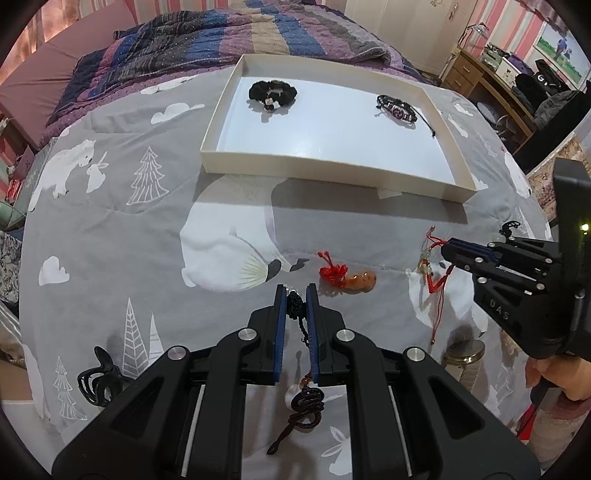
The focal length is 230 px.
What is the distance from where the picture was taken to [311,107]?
279mm

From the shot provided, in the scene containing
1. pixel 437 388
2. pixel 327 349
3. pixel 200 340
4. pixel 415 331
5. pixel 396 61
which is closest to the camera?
pixel 437 388

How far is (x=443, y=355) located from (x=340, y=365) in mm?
192

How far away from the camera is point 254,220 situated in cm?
20.5

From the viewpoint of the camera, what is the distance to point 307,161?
0.201 metres

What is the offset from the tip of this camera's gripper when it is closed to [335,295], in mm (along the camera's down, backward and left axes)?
(16, -57, -35)

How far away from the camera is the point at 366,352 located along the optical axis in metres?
0.065

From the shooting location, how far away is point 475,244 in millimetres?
161

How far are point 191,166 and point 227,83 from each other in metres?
0.124

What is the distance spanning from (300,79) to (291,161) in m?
0.214

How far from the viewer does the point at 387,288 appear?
195mm

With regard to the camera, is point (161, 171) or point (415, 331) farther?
point (161, 171)

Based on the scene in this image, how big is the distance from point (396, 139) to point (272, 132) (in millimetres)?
171

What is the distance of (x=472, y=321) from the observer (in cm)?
18.9

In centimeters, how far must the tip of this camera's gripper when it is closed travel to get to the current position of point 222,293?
7.6

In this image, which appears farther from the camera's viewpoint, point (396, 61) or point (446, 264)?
point (396, 61)

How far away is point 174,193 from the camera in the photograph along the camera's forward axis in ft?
0.675

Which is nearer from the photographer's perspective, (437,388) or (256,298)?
(437,388)

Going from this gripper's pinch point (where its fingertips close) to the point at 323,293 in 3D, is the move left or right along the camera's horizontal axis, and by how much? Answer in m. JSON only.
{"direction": "right", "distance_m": 0.024}

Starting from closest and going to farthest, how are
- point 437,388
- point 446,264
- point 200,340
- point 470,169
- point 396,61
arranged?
point 437,388 → point 200,340 → point 446,264 → point 470,169 → point 396,61

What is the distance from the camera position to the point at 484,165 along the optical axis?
0.300 metres

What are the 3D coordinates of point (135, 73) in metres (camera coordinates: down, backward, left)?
(-0.780, -0.680, 0.769)

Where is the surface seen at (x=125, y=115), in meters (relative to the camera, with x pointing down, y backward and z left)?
(-0.187, -0.246, 0.265)

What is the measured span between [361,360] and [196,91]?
1.228 ft

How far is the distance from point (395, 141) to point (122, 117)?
0.410 metres

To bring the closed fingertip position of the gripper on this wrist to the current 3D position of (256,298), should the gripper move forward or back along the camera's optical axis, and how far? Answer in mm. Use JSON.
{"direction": "forward", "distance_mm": 48}

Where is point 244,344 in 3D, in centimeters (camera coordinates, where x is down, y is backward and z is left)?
(3.7, -6.9, 1.7)
